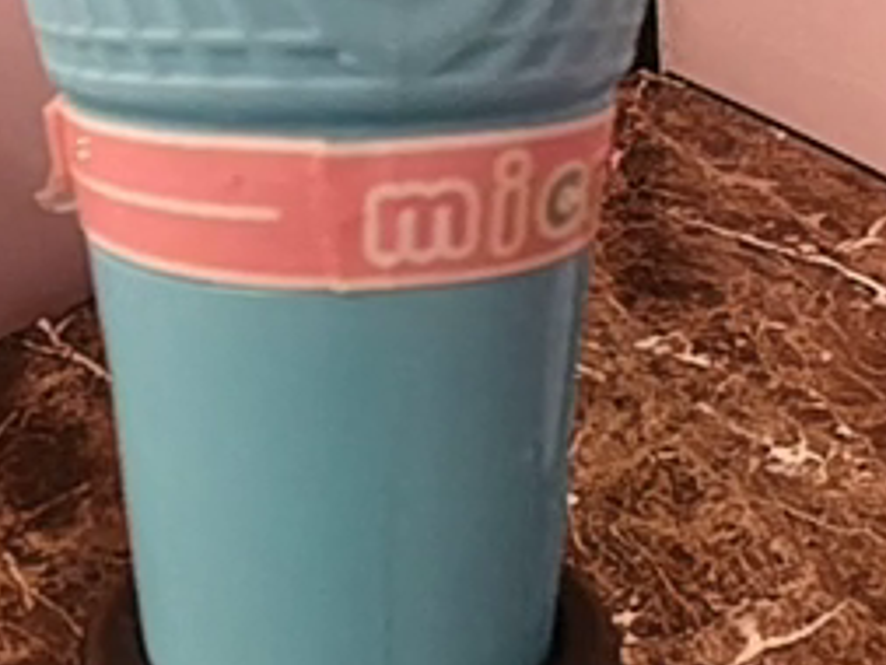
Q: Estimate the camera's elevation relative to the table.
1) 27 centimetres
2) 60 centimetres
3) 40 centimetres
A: 3) 40 centimetres
